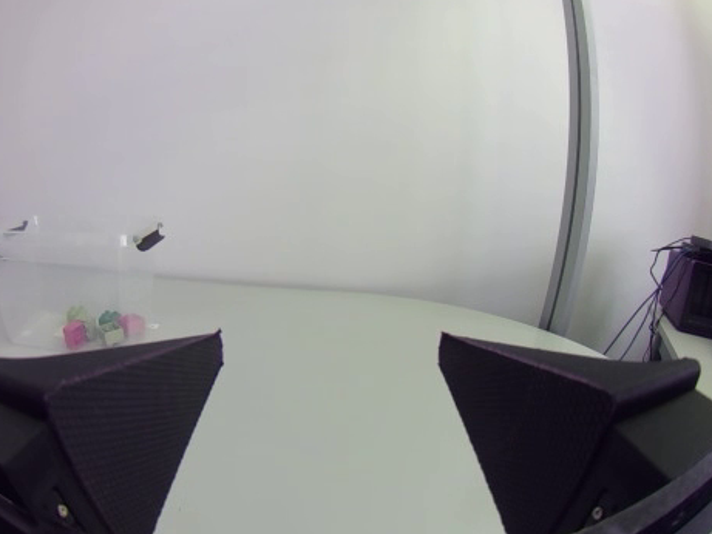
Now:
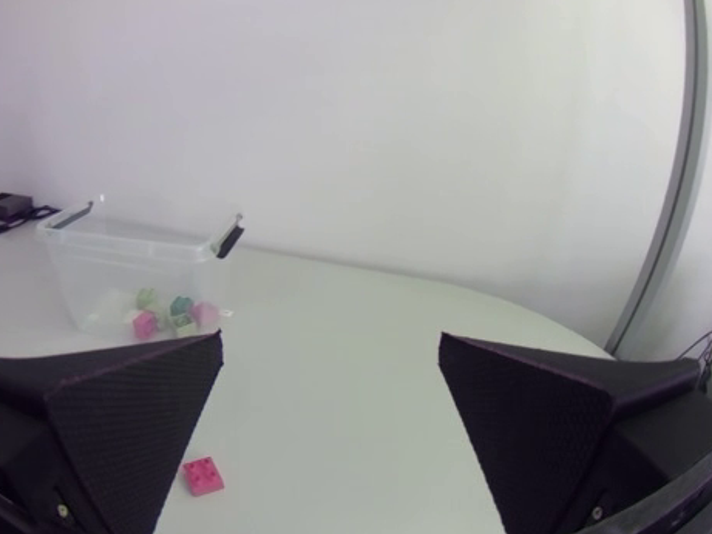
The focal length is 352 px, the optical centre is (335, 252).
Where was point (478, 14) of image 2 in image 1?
[370, 39]
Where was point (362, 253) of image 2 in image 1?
[280, 272]
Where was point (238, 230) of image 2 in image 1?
[159, 235]
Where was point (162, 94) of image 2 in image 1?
[89, 134]
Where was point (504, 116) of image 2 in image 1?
[400, 127]
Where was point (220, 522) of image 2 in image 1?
hidden
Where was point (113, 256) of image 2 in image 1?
[45, 254]
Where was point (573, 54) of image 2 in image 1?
[461, 64]
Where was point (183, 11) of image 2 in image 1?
[109, 55]
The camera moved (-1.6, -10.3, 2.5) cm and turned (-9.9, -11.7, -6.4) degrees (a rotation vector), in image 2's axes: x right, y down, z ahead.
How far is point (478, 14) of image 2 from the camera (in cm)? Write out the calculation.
In image 1: (370, 39)
Lens distortion: too large to triangulate
Depth by eye ≈ 55.5 cm
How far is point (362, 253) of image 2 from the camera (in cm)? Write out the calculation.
In image 1: (280, 272)
Lens distortion: small
With the camera's turn undone = (280, 272) rotated by (9.9, 11.7, 6.4) degrees = (354, 209)
Parallax in y = 209 - 253 = -44 px
Pixels from centre = 209 - 252 = -43 px
Depth = (focal length · move down - pixels from centre · move ahead) / parallax = (352 · (-10.3) - (-43) · 2.5) / (-44) = (-3625.6 - (-107.5)) / (-44) = -3518.1 / (-44) = 80.0 cm
